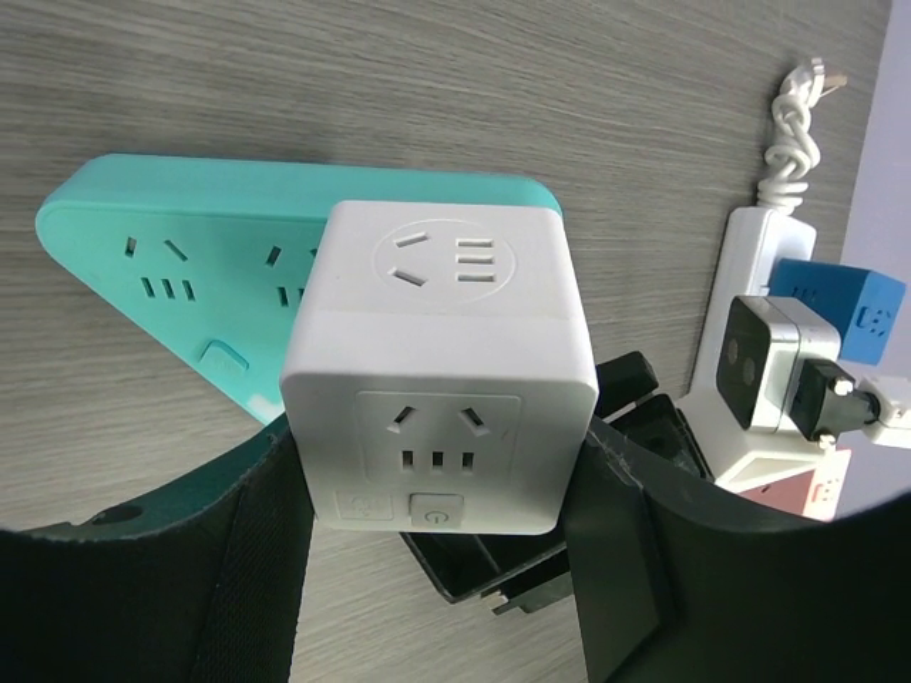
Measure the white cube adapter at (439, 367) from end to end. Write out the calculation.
True span ≈ 7.6 cm
Edges: (434, 529), (445, 205)
Apparent span = √((445 - 434)² + (529 - 205)²) = 324 px
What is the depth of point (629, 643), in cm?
8.9
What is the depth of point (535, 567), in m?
0.20
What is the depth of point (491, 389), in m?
0.10
